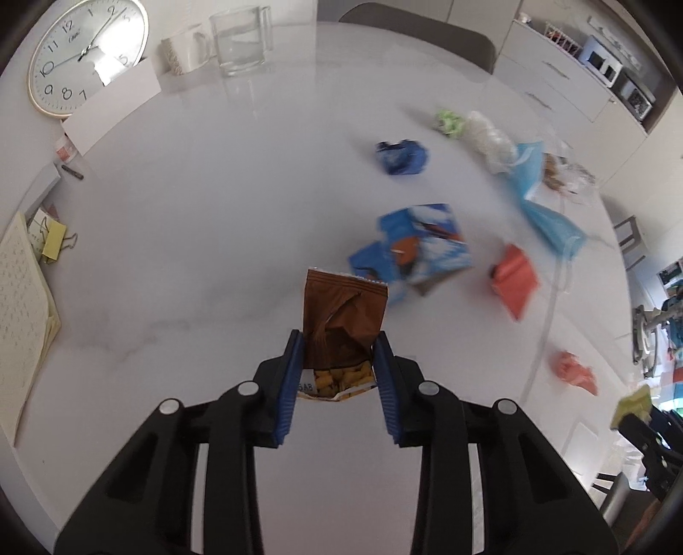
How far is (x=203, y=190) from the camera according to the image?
0.225 metres

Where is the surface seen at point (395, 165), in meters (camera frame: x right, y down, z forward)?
(0.055, -0.108, 0.232)

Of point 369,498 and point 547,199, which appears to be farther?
point 547,199

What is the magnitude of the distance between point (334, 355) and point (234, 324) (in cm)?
10.4

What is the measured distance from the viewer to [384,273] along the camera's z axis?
185 millimetres

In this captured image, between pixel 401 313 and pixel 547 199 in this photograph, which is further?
pixel 547 199

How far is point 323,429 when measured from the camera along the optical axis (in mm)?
163

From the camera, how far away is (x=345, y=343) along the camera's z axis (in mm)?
113

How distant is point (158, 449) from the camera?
44 mm

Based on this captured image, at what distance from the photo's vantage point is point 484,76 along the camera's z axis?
415 mm

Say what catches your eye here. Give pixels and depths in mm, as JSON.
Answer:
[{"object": "blue carton", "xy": [421, 252], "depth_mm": 154}, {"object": "brown snack bag", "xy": [344, 325], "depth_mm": 112}]

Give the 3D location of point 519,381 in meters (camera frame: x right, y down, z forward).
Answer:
(0.162, 0.092, 0.182)

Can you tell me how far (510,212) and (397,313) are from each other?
0.623 ft

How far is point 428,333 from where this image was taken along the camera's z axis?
0.632 feet

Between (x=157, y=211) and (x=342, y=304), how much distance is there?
0.225m

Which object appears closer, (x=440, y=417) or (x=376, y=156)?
(x=440, y=417)

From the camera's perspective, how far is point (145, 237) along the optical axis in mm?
203

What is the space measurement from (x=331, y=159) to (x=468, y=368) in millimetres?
231
